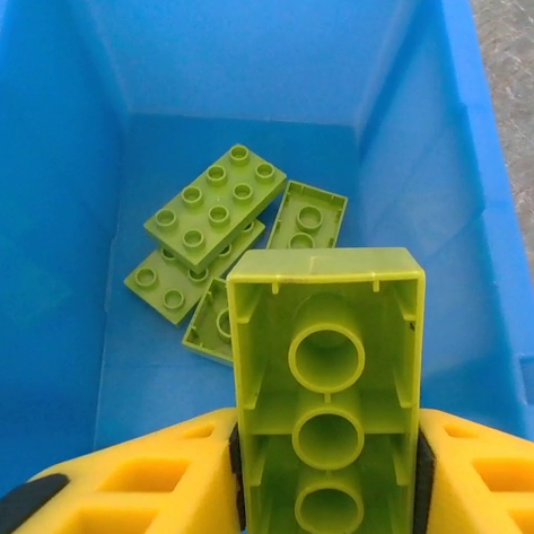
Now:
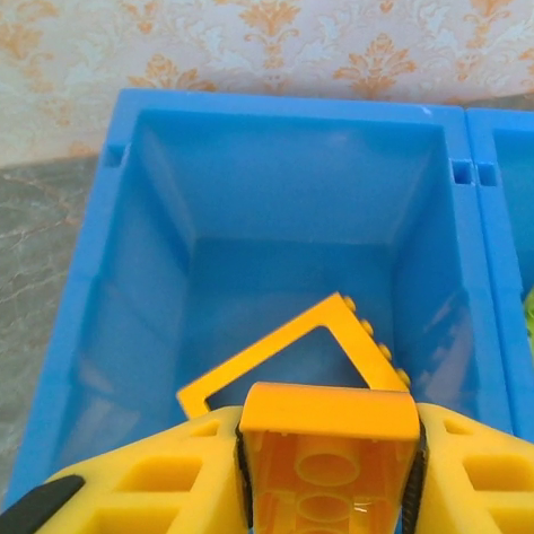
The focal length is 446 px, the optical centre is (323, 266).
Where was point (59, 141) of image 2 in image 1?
out of view
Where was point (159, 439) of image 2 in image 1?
on the gripper
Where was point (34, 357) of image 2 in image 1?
out of view
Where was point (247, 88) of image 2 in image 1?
out of view
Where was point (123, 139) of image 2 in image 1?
out of view
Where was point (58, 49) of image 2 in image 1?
out of view
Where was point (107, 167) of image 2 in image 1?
out of view
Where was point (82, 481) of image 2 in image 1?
on the gripper
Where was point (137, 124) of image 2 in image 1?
out of view
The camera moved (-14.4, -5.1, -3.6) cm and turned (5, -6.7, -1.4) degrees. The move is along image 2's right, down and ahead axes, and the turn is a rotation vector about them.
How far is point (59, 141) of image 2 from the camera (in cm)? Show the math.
Same point in image 1: out of view, so can't triangulate
Depth by eye ≈ 30.3 cm
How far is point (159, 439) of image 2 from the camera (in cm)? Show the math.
Same point in image 1: it moves with the camera, so can't triangulate
Depth by eye ≈ 7.4 cm
